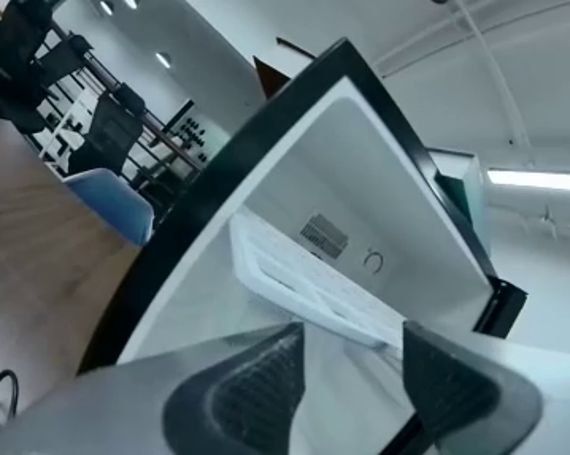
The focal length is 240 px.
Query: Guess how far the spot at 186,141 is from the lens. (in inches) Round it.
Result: Somewhere near 181 inches.
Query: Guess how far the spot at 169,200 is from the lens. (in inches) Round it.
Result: Somewhere near 110 inches.
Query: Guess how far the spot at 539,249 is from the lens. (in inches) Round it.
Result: Somewhere near 77 inches.
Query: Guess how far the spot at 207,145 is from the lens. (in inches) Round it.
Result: Somewhere near 183 inches.
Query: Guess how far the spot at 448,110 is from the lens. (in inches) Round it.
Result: Somewhere near 89 inches.
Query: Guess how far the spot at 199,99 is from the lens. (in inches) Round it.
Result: Somewhere near 154 inches.
